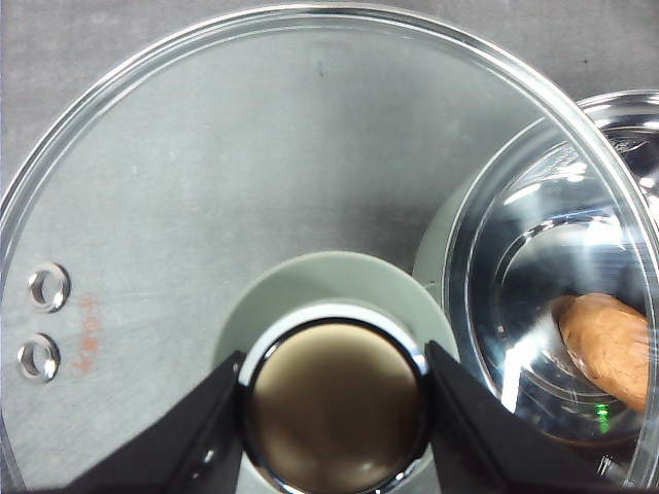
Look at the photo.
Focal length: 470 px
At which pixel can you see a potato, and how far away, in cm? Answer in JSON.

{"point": [608, 349], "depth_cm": 28.4}

